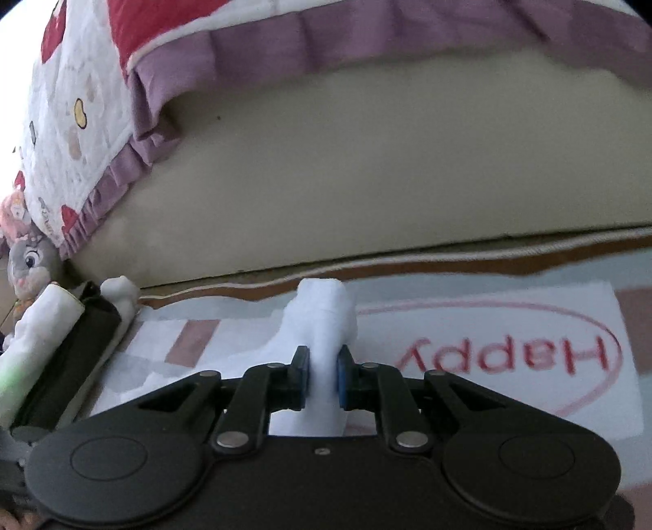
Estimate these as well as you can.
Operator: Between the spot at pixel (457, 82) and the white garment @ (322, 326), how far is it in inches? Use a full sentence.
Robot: From the white garment @ (322, 326) to the spot at pixel (457, 82) it is 6.9 in.
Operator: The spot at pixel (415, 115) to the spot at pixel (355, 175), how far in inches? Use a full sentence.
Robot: Measured in 3D, the distance from the spot at pixel (415, 115) to the spot at pixel (355, 175) is 2.8 in.
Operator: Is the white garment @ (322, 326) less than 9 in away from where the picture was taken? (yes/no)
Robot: Yes
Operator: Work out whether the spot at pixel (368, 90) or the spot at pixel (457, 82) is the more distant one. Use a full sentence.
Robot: Of the spot at pixel (368, 90) and the spot at pixel (457, 82), the one with the larger depth is the spot at pixel (368, 90).
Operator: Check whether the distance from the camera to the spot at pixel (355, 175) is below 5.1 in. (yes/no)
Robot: No
